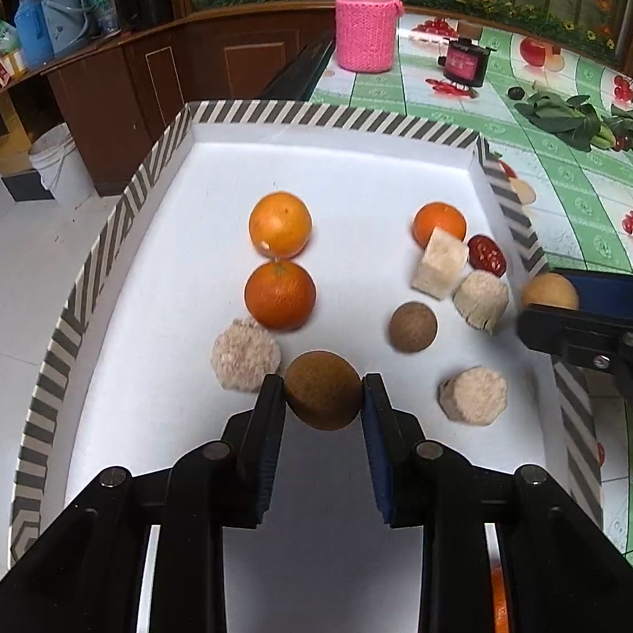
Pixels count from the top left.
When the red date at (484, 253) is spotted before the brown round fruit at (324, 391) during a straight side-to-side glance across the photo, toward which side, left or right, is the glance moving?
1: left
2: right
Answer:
1
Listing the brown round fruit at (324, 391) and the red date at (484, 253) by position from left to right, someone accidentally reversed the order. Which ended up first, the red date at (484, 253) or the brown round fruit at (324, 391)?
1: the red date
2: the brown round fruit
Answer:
1
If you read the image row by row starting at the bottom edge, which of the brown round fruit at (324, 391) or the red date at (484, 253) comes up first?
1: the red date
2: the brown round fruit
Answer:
2
